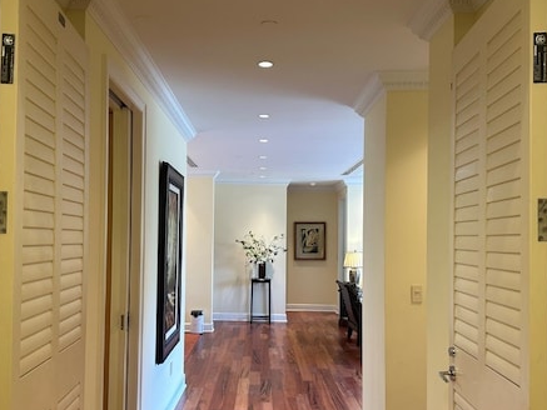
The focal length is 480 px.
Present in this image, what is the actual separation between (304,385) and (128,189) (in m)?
3.03

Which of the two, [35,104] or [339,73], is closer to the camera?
[35,104]

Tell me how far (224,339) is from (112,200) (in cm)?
468

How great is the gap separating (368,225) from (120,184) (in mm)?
1820

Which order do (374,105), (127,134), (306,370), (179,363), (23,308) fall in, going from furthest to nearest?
(306,370)
(179,363)
(374,105)
(127,134)
(23,308)

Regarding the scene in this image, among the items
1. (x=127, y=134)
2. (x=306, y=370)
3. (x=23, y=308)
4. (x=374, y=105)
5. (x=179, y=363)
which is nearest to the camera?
(x=23, y=308)

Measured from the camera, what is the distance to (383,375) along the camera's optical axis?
3.11m

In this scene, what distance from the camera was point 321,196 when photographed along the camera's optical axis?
10075 mm

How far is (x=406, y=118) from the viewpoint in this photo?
3186 mm

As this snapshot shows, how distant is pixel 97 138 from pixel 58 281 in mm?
857

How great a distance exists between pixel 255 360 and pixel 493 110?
504cm

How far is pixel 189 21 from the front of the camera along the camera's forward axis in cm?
236

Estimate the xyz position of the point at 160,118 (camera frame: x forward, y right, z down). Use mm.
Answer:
(3493, -822, -631)

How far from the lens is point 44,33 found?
1322 millimetres

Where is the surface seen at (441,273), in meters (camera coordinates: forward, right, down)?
(2.26, 0.78, 0.32)

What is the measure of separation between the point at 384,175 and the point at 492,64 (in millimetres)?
1774

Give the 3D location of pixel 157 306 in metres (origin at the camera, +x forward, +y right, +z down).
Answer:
(3.43, -0.85, 0.74)

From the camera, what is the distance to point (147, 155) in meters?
3.06

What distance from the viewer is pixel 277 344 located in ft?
22.4

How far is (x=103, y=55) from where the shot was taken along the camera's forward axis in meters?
2.19

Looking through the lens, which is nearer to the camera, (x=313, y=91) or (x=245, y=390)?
(x=313, y=91)

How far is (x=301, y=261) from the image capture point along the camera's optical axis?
996 cm

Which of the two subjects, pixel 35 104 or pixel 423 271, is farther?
pixel 423 271
